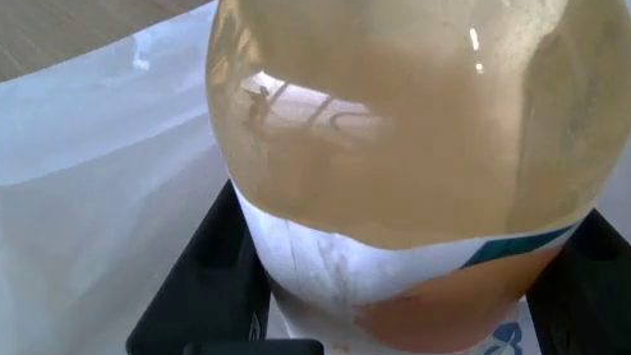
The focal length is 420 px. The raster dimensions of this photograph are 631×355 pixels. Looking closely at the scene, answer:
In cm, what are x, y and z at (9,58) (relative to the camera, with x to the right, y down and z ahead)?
(-21.2, -8.4, 30.2)

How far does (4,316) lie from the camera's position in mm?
160

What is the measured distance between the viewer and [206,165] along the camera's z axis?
0.589 feet

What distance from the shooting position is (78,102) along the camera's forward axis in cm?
15.1

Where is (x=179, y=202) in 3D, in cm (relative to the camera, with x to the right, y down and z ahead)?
(-5.7, 1.0, 18.2)

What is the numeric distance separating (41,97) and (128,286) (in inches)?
3.14

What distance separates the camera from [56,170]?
152 mm

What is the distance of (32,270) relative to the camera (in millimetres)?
164

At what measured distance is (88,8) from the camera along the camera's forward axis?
13.29 inches

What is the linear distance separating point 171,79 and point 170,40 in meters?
0.02

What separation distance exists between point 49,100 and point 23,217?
0.04 m

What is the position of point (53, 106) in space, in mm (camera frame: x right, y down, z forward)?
(-89, -24, 148)

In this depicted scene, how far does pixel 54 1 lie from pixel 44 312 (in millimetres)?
283

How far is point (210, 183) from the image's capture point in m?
0.18

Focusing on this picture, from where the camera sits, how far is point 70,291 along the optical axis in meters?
0.17

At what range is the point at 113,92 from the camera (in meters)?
0.16

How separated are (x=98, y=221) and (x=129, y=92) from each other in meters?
0.05

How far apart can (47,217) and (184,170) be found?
5.0 centimetres
